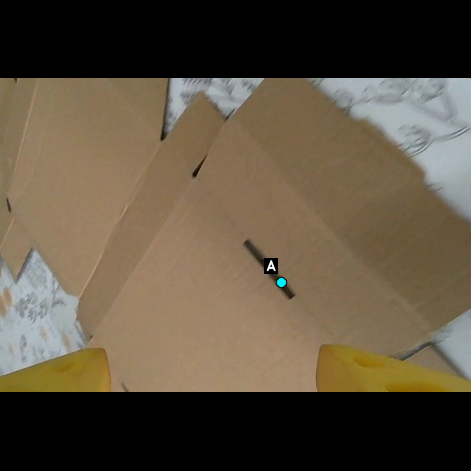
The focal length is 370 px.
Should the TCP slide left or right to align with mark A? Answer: Right.
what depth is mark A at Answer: Roughly 0.204 meters.
